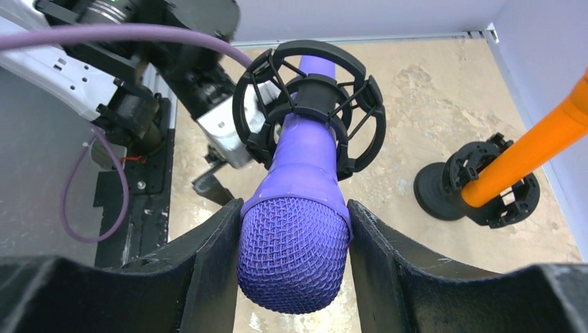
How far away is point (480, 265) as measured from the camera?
1.646 ft

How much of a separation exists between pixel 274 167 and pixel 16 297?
0.380 feet

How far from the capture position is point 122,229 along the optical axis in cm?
49.9

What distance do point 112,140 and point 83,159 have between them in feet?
0.449

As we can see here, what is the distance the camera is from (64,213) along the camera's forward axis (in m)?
0.503

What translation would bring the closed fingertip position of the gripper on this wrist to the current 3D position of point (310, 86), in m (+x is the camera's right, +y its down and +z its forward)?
(0.009, -0.078, 0.038)

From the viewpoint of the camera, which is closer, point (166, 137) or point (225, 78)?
point (225, 78)

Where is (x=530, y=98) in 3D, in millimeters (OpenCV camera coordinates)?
(491, -154, 634)

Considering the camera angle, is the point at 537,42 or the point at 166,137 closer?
the point at 166,137

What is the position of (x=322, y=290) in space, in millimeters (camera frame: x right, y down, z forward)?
(8, 42, 106)

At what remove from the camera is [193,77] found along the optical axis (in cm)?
28.1

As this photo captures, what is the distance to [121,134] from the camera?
45.1cm

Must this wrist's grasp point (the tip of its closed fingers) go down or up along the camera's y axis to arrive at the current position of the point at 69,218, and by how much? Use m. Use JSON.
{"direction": "down", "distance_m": 0.054}

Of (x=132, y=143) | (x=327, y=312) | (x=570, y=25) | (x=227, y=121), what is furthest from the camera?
(x=570, y=25)

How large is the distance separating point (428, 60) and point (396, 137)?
0.223m

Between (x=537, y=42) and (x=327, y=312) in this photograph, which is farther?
(x=537, y=42)

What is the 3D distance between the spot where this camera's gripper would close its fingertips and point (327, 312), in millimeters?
377

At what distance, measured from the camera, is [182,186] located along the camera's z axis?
0.540m

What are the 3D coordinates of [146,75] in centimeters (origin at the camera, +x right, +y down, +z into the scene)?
(-32.1, -19.8, 62.7)

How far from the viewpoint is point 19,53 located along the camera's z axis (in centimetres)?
35.6

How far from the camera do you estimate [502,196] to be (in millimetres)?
360

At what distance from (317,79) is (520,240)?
1.746 feet

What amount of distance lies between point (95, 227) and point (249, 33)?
1.657ft

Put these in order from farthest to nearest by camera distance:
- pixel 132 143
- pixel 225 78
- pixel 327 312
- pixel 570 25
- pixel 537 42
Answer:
1. pixel 537 42
2. pixel 570 25
3. pixel 132 143
4. pixel 327 312
5. pixel 225 78

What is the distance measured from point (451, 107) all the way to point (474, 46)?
19.3cm

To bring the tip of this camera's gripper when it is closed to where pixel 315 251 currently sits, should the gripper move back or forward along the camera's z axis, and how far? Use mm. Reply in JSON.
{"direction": "back", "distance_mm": 42}

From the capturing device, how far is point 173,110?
60.1 cm
